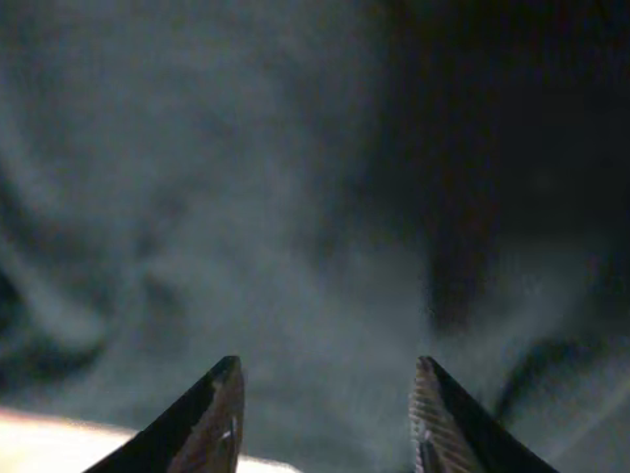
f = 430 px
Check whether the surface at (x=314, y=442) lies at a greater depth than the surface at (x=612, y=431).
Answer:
yes
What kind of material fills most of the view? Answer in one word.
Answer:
Fabric
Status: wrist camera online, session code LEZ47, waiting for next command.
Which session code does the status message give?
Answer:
LEZ47
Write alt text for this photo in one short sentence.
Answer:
A blurry close-up of dark, wrinkled cloth with two black gripper fingers at the bottom edge.
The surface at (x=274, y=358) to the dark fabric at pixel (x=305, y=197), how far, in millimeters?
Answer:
59 millimetres
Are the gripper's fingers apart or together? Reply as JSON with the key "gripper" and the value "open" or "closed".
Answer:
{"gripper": "open"}
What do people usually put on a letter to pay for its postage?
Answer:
A stamp
